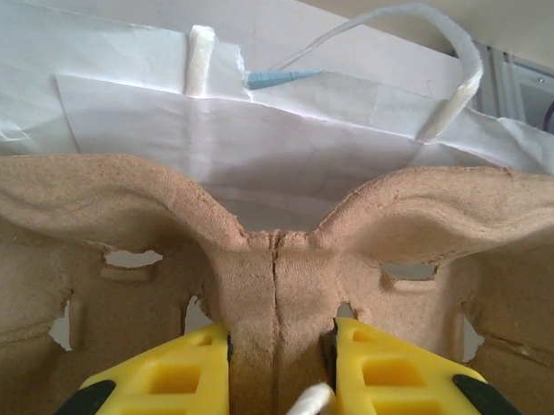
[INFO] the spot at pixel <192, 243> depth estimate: 10.6 cm
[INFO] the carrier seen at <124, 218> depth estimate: 9.1 cm
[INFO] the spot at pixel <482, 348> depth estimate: 12.5 cm
